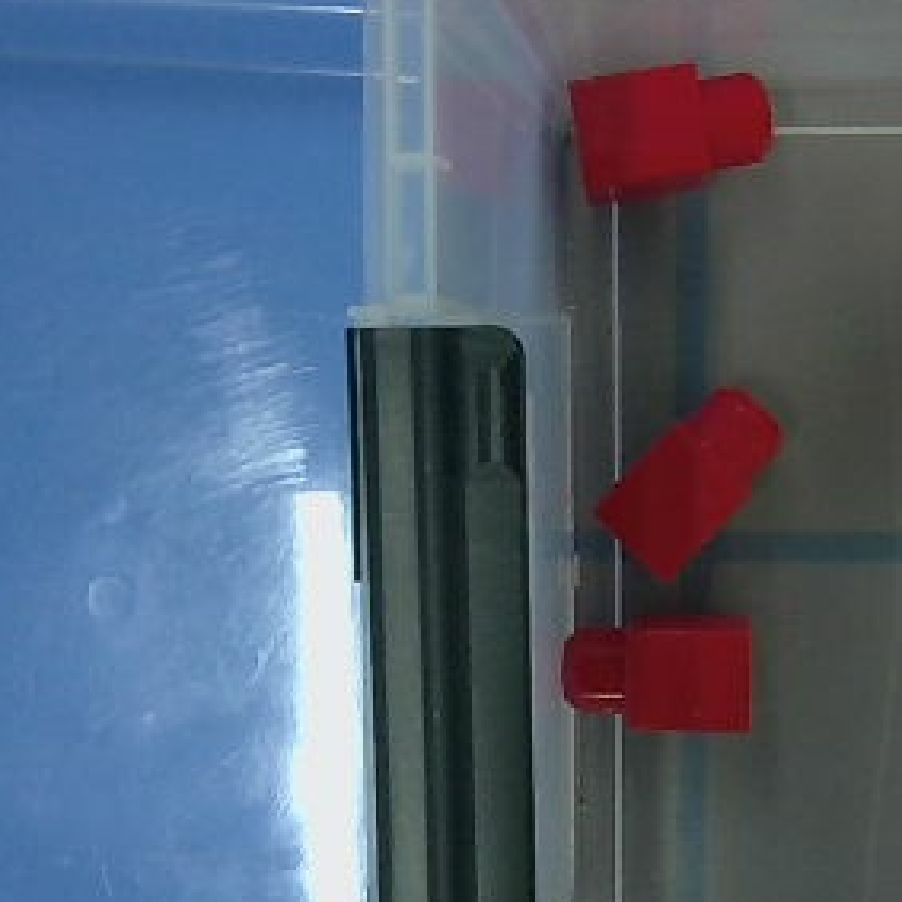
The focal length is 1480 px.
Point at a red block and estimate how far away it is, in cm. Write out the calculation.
Pixel: (680, 492)
Edges: (627, 550), (760, 409)
Span in pixels = √((760 - 627)² + (550 - 409)²) = 194 px
Real span ≈ 5.7 cm
Distance = focal length · real span / span in pixels = 1480 · 5.7 / 194 = 43.5 cm
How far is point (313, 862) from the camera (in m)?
0.484
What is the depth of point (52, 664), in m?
0.479
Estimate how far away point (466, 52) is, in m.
0.316
